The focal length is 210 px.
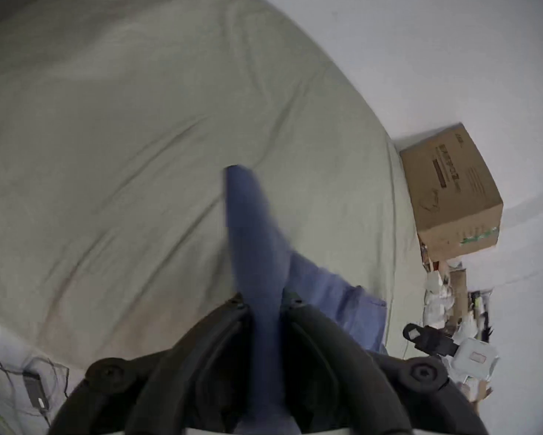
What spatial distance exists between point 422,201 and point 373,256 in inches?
31.10

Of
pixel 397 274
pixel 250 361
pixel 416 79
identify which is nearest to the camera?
pixel 250 361

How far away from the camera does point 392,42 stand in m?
0.635

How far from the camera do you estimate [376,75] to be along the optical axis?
812 millimetres

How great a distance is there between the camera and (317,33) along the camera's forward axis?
27.49 inches

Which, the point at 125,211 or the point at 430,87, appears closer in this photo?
the point at 125,211

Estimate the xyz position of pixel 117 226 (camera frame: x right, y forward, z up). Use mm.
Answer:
(-124, 141, -9)

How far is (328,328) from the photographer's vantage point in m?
0.070

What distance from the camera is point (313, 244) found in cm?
29.6

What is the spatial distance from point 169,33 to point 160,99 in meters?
0.151

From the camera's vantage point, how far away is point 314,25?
0.667m

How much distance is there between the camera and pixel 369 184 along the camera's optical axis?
52.7cm

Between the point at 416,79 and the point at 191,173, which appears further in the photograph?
the point at 416,79

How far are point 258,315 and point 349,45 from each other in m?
1.111

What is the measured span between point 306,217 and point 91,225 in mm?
262

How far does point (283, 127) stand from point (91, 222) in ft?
0.982

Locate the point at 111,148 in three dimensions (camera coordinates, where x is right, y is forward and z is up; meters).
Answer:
(-0.143, 0.146, 0.060)

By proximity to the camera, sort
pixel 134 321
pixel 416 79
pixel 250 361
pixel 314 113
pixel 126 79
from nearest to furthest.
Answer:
1. pixel 250 361
2. pixel 134 321
3. pixel 126 79
4. pixel 314 113
5. pixel 416 79

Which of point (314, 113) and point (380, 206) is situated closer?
point (314, 113)

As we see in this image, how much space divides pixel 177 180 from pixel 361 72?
3.537ft

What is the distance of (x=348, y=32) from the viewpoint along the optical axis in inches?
25.91

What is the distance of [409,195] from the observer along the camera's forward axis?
3.164ft

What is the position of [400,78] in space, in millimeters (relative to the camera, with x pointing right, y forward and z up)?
(663, 781, 693)
